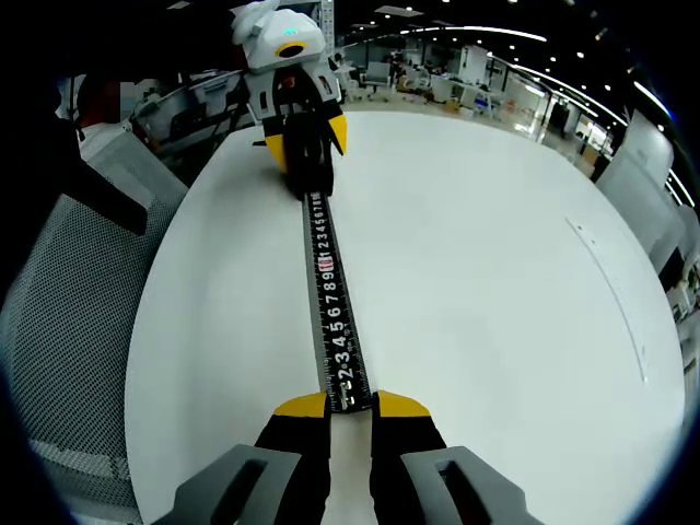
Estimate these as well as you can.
Operator: Ignore everything else; how wide is the tape measure at x=336, y=341?
A: 1.7 inches
B: 1.0 inches
Robot: B
Operator: How far off is the tape measure at x=336, y=341 from whoever took this picture?
A: 11.4 inches
B: 5.3 inches
Robot: B
